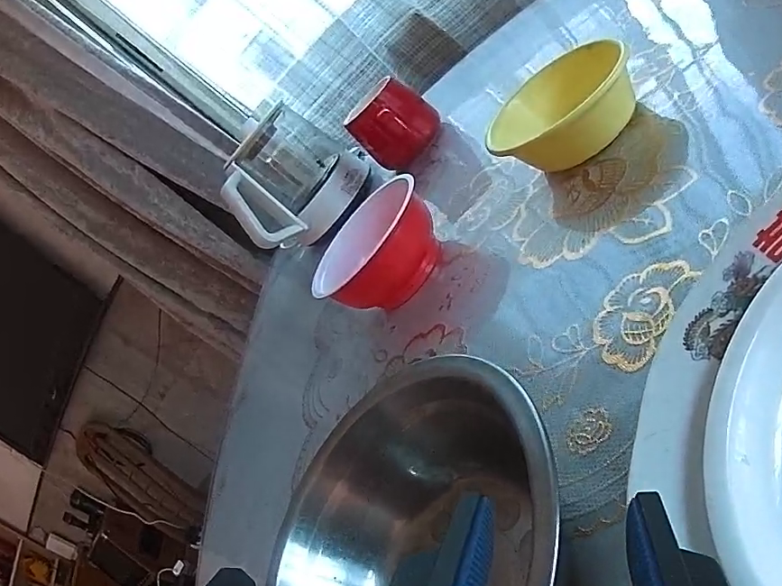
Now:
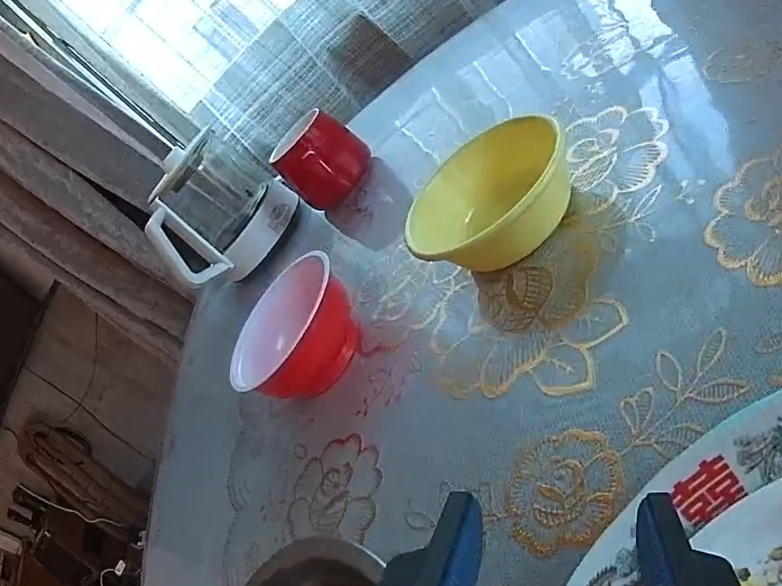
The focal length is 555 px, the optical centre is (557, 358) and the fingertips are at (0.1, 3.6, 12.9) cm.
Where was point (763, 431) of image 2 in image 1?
out of view
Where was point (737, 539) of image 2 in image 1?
out of view
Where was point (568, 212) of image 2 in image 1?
[635, 114]
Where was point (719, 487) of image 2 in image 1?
out of view
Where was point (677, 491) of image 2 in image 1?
[761, 239]
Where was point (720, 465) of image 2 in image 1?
out of view
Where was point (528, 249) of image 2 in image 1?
[600, 146]
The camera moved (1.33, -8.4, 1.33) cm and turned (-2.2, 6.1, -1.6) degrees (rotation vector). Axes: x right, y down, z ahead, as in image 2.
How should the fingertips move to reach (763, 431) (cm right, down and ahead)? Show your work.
Match in image 1: out of view, so can't triangulate
Depth by eye ≈ 15.4 cm
Right of the camera ≈ 6.0 cm
Down from the camera ≈ 2.1 cm
Offset = (right, down, depth) - fingertips = (6.0, 2.1, 15.4) - (0.1, 3.6, 12.9) = (5.9, -1.5, 2.5) cm
If I closed now, would that point be between the fingertips? no
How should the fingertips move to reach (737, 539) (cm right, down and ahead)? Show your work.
Match in image 1: out of view, so can't triangulate
Depth by eye ≈ 14.6 cm
Right of the camera ≈ 5.1 cm
Down from the camera ≈ 5.1 cm
Offset = (right, down, depth) - fingertips = (5.1, 5.1, 14.6) - (0.1, 3.6, 12.9) = (5.0, 1.5, 1.7) cm
If I closed now, would that point be between the fingertips? no
